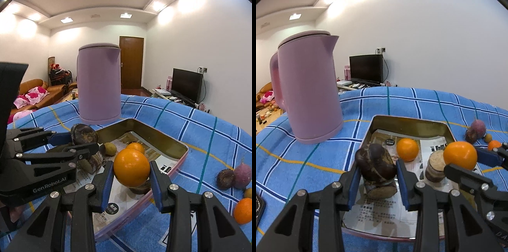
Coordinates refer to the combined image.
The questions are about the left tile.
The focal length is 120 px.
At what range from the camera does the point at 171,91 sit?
2065mm

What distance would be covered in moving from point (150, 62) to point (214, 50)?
8.509 ft

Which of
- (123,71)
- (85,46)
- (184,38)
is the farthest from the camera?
(123,71)

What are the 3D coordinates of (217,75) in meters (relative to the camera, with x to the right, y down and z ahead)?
(1.169, -0.680, 1.097)

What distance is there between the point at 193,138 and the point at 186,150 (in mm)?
85

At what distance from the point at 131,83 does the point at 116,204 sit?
448.5cm

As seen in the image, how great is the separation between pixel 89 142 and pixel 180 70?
2063 mm

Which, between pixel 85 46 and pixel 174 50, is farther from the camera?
pixel 174 50

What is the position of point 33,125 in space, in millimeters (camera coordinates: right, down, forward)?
(-298, -8, 300)

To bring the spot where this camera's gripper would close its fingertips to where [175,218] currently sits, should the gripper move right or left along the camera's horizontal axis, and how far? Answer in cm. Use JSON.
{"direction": "right", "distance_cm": 1.8}

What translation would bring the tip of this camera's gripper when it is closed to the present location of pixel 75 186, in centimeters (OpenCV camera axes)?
(-8.6, 4.8, 3.0)

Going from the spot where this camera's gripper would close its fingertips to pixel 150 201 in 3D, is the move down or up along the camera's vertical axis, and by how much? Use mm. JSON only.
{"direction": "down", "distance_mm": 51}

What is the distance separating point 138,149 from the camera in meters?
0.19

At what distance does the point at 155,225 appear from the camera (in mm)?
109

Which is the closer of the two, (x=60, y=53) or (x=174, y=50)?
(x=174, y=50)

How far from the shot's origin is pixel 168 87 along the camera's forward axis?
2248 mm

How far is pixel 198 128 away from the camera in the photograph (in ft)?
0.87

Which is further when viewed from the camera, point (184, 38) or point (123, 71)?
point (123, 71)

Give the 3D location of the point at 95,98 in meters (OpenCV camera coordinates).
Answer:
(-0.080, -0.075, 0.306)

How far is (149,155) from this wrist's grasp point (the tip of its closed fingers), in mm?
110

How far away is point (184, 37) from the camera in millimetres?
1578

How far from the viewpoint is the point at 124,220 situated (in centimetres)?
9.5

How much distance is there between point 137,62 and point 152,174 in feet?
14.83

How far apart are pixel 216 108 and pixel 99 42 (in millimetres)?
4057

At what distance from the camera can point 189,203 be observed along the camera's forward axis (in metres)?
0.05

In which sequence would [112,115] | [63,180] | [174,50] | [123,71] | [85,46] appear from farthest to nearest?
[123,71], [174,50], [112,115], [85,46], [63,180]

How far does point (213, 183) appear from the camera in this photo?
15.4cm
